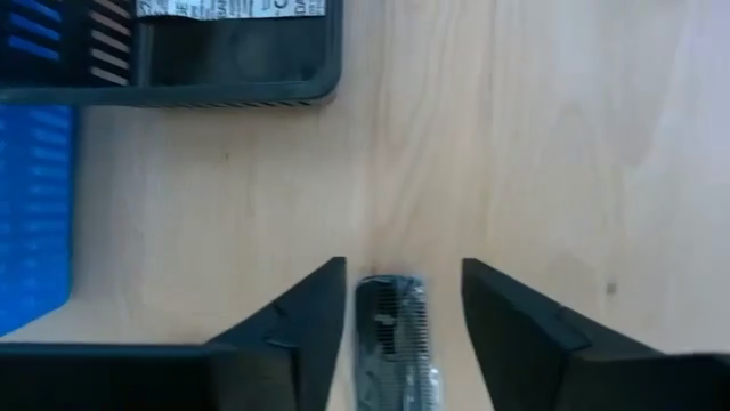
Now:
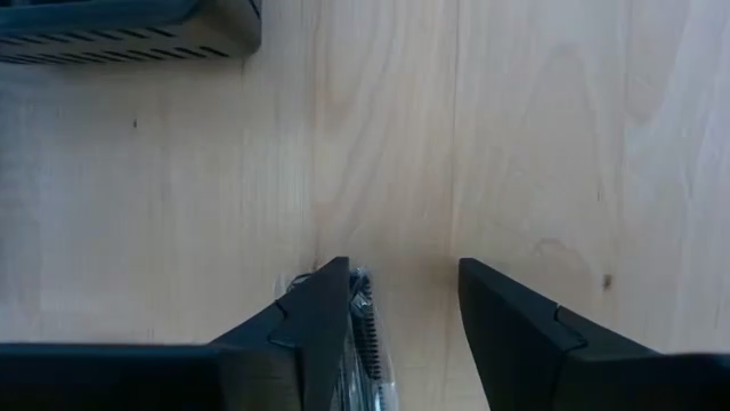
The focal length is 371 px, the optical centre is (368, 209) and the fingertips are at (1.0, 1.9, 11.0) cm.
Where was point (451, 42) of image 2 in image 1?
[484, 99]
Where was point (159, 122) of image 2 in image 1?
[247, 155]
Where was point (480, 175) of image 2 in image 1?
[507, 201]
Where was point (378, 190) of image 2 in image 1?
[426, 210]
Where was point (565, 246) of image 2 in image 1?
[575, 256]
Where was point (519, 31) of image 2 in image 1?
[538, 91]
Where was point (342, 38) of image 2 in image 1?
[399, 92]
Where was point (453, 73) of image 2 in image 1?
[486, 122]
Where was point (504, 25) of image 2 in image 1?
[526, 87]
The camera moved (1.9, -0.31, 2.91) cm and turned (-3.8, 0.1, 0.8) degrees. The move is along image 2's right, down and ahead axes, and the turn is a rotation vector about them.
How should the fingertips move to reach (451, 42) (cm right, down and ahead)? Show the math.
Same point in image 1: (484, 99)
Lens distortion: small
Corrected for the turn = (484, 99) rotated by (3.8, -0.1, -0.8) degrees = (484, 70)
Disparity in x = 484 - 451 = 33 px
Pixels from centre = 484 - 368 = 116 px
Depth = (focal length × move right - pixels from centre × move ahead) / disparity = (371 × 1.9 - 116 × 2.91) / 33 = (704.9 - 337.56) / 33 = 367.34 / 33 = 11.1 cm
Right of the camera = (x - centre x) × depth / focal length = (451 - 368) × 11.1 / 371 = 2.5 cm
Down from the camera = (y - centre y) × depth / focal length = (42 - 209) × 11.1 / 371 = -5.0 cm
Offset = (right, down, depth) - fingertips = (2.5, -5.0, 11.1) - (1.0, 1.9, 11.0) = (1.5, -6.9, 0.1) cm
Would the fingertips close on that exact spot? no
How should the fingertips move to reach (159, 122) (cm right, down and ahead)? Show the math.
Same point in image 1: (247, 155)
Lens distortion: small
Corrected for the turn = (247, 155) rotated by (3.8, -0.1, -0.8) degrees = (244, 131)
Disparity in x = 244 - 159 = 85 px
Pixels from centre = 244 - 368 = -124 px
Depth = (focal length × move right - pixels from centre × move ahead) / disparity = (371 × 1.9 - (-124) × 2.91) / 85 = (704.9 - (-360.84)) / 85 = 1065.74 / 85 = 12.5 cm
Right of the camera = (x - centre x) × depth / focal length = (159 - 368) × 12.5 / 371 = -7.0 cm
Down from the camera = (y - centre y) × depth / focal length = (122 - 209) × 12.5 / 371 = -2.9 cm
Offset = (right, down, depth) - fingertips = (-7.0, -2.9, 12.5) - (1.0, 1.9, 11.0) = (-8.0, -4.8, 1.5) cm
Would the fingertips close on that exact spot? no
